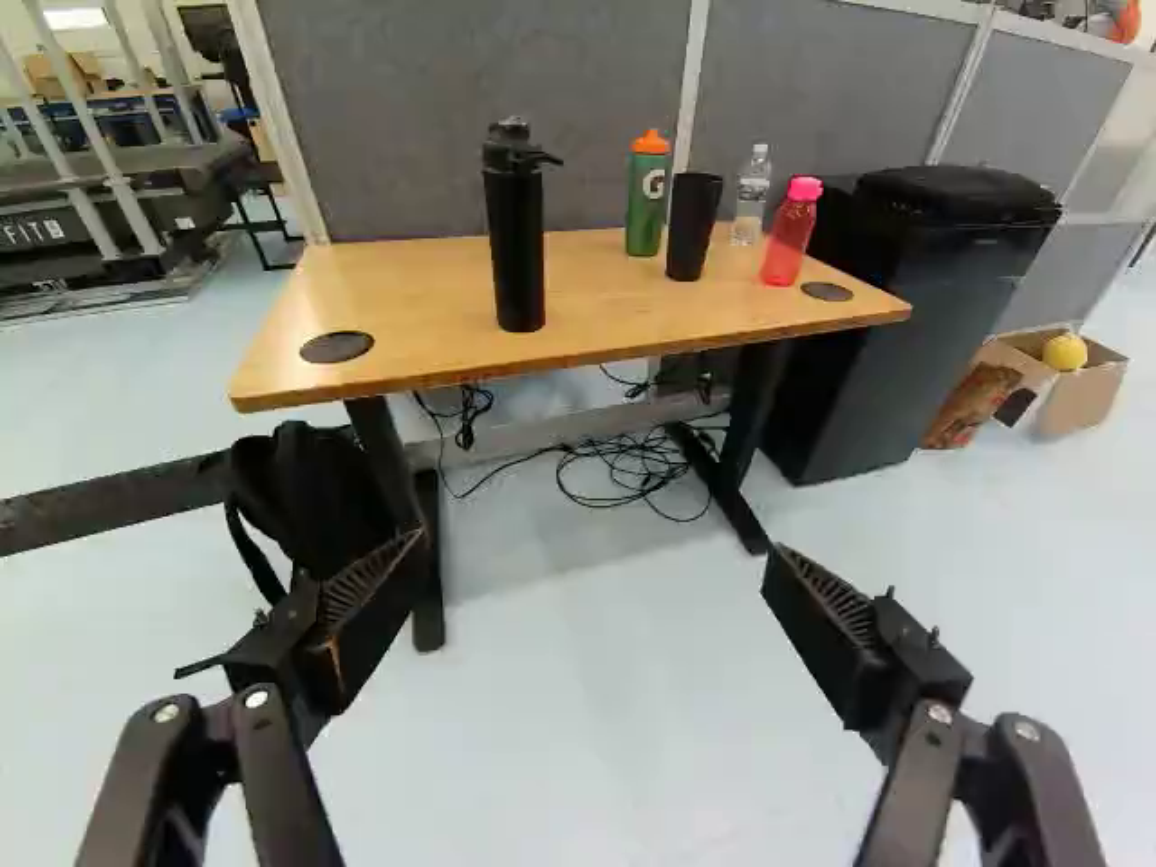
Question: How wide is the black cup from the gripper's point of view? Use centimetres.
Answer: Approximately 7.6 cm.

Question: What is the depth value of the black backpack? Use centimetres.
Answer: Approximately 88.2 cm.

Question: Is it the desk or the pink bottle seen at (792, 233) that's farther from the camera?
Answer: The pink bottle.

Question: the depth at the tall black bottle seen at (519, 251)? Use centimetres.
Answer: Approximately 56.9 cm.

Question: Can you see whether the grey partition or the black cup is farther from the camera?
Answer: The grey partition.

